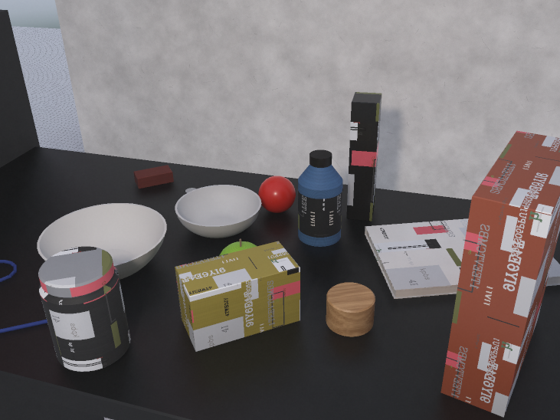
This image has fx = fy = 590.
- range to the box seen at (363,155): 83.2 centimetres
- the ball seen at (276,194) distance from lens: 87.2 centimetres
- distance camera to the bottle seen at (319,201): 78.9 centimetres
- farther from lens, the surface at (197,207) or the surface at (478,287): The surface at (197,207)
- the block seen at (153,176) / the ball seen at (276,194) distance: 24.0 centimetres
